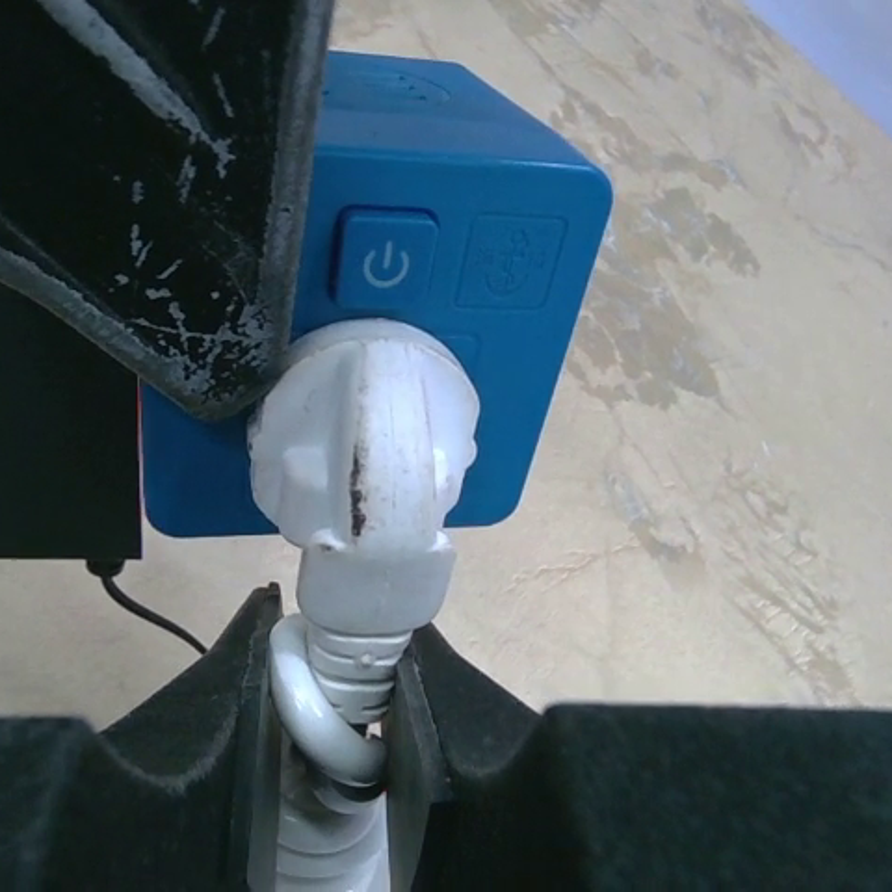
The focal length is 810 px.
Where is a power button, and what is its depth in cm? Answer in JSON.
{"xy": [385, 236], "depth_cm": 9.7}
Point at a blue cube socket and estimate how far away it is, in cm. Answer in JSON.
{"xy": [458, 205], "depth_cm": 9.7}
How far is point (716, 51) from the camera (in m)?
0.454
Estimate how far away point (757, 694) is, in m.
0.298
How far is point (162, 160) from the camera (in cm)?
7.7
